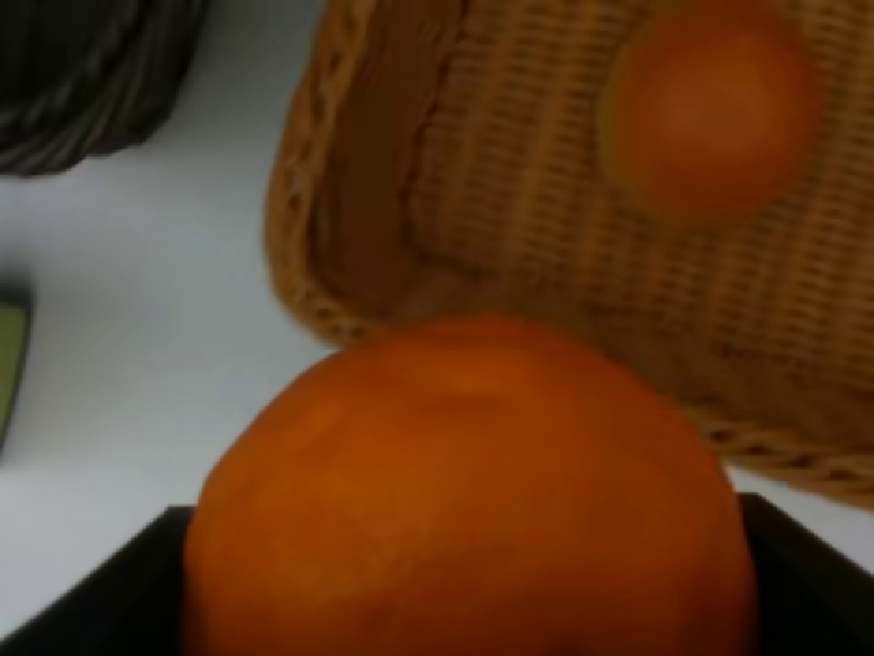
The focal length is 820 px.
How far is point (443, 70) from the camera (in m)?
0.288
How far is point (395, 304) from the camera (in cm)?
24.8
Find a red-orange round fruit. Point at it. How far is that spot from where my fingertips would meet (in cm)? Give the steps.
Where the fingertips would meet: at (467, 545), depth ≈ 12.0 cm
Red-orange round fruit: at (712, 116), depth ≈ 23.7 cm
Ahead = object depth − fingertip depth = 23.7 − 12.0 = 11.7 cm
Right of the fingertips ≈ 7.4 cm
Down from the fingertips ≈ -9.3 cm
Distance = √(ahead² + right² + down²) = √(11.7² + 7.4² + (-9.3)²) = 16.7 cm
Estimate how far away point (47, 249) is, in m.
0.295
